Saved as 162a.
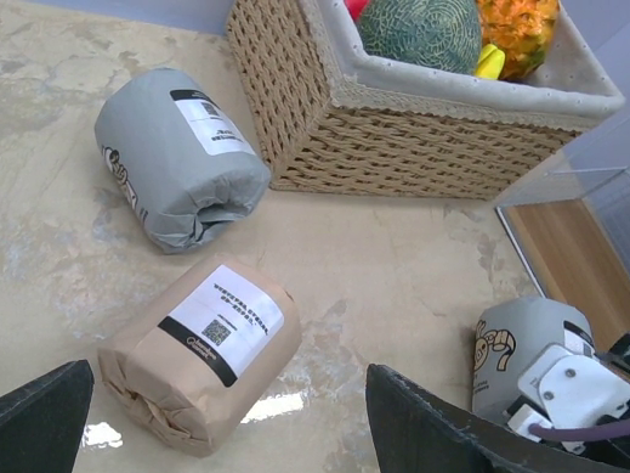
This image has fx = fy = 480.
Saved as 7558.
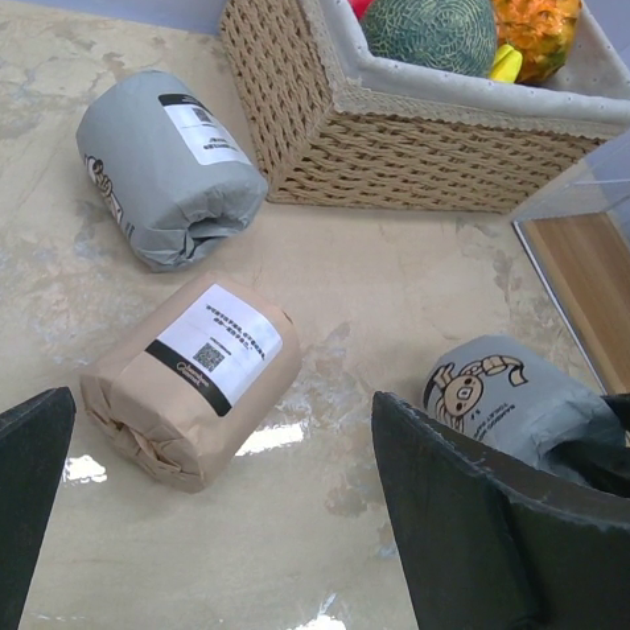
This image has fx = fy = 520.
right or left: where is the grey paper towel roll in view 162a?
left

